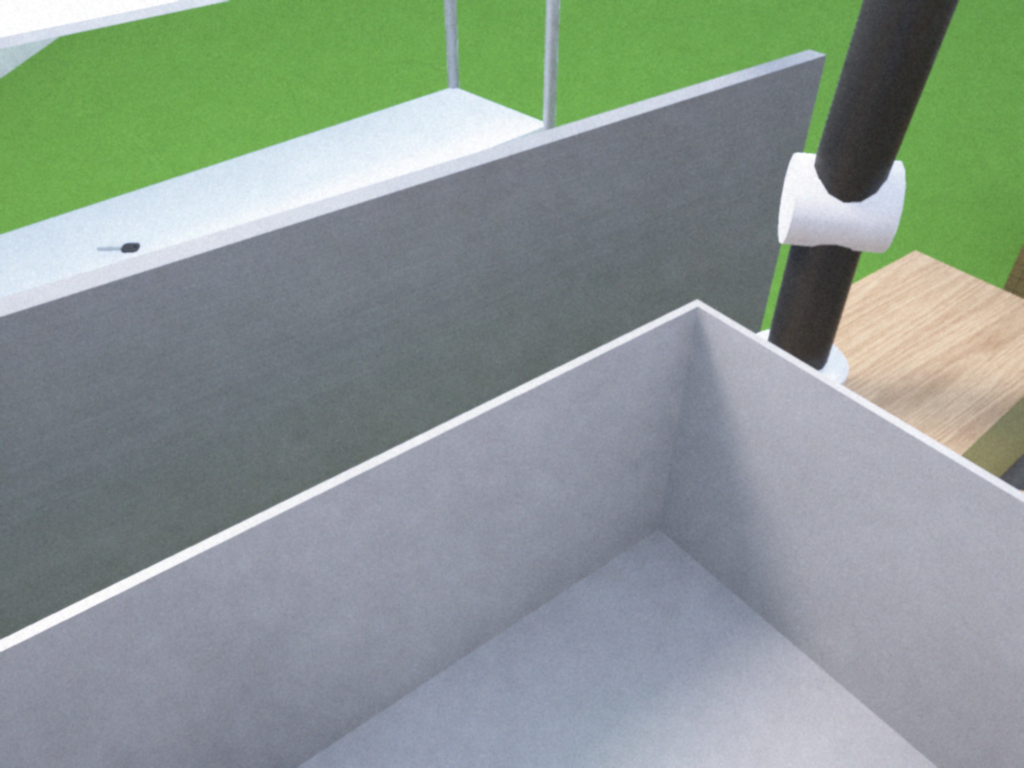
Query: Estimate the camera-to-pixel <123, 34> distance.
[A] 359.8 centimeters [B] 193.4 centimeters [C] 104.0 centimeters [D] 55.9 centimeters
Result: [A]
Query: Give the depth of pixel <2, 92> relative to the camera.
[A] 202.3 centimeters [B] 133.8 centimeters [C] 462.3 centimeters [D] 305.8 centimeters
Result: [D]
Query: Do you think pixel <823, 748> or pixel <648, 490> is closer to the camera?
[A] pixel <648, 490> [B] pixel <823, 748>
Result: [B]
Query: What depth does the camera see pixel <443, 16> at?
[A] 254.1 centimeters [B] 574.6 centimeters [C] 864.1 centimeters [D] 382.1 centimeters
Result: [D]
